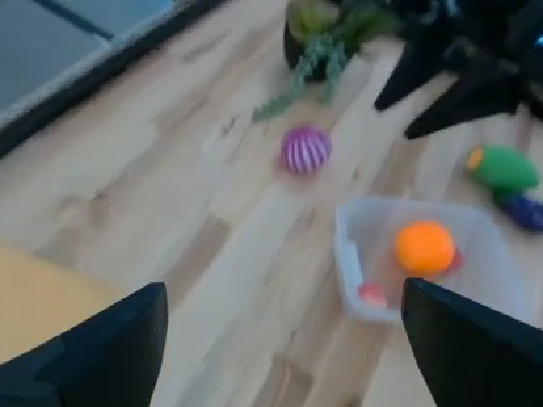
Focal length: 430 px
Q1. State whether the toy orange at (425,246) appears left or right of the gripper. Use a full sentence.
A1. In the photo, the toy orange at (425,246) is found to the right of the gripper.

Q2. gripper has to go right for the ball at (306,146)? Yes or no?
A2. yes

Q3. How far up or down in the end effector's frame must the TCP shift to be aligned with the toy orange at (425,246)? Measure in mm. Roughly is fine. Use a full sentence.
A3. In gripper coordinates, the vertical correction needed to align with the toy orange at (425,246) is 101 millimetres down.

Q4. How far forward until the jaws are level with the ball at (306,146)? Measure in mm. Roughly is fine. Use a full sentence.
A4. The approach-axis offset between the TCP and the ball at (306,146) is 354 millimetres.

